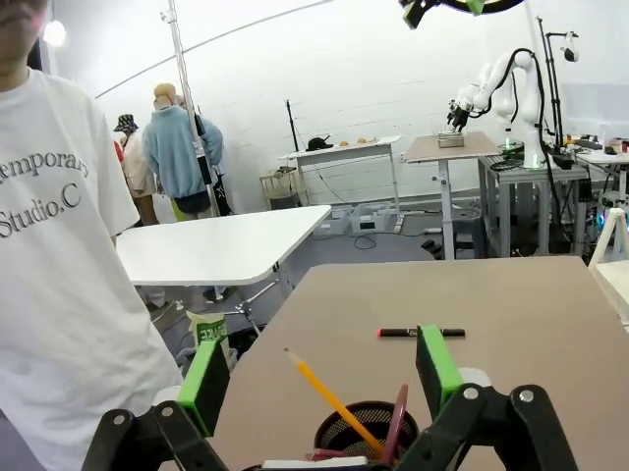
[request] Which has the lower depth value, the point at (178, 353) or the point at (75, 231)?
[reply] the point at (75, 231)
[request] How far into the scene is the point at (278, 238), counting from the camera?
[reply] 1.06 m
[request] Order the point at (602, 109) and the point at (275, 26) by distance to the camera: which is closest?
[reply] the point at (602, 109)
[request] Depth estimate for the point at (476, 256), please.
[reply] 2.23 m
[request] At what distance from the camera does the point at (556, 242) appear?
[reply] 2.02 m
